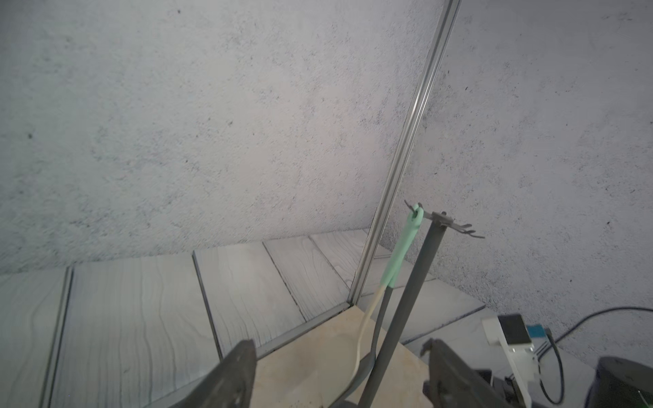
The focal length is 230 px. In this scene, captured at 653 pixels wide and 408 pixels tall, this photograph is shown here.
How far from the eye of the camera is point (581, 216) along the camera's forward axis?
46.2 centimetres

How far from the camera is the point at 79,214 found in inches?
12.83

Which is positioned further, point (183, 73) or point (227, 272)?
point (227, 272)

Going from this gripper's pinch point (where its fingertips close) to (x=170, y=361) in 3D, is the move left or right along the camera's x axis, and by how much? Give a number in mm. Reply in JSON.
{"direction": "left", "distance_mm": 240}

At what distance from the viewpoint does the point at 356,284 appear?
0.723 metres

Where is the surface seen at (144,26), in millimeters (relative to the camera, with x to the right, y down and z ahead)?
(-245, -228, 293)

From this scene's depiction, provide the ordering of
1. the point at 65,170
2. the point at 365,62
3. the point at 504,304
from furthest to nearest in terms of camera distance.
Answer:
the point at 504,304
the point at 365,62
the point at 65,170

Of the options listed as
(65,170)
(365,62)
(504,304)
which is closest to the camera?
(65,170)

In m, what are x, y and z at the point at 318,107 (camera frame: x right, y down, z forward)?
(-0.034, -0.213, 0.479)

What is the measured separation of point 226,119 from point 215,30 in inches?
4.54

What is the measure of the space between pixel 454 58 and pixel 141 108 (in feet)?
2.287

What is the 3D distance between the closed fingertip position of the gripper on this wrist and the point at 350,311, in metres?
0.641

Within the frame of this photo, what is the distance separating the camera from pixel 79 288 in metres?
0.338

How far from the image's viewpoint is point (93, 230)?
342 millimetres

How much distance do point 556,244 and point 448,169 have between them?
0.895ft

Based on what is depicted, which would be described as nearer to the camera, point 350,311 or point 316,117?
point 316,117

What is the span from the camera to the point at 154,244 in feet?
1.307

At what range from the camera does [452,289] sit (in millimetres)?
614

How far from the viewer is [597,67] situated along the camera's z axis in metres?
0.443

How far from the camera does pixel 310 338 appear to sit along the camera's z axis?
0.539 m

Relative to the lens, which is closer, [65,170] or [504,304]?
[65,170]

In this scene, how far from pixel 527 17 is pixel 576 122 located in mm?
249

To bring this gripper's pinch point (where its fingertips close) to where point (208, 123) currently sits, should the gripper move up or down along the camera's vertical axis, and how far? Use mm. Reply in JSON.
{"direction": "up", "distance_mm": 193}

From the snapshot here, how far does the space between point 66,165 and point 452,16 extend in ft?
2.612

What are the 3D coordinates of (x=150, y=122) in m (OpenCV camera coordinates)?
(-0.269, -0.128, 0.332)

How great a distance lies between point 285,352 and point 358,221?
37.8 cm

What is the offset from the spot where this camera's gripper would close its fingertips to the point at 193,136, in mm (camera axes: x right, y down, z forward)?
(-230, -172, 275)
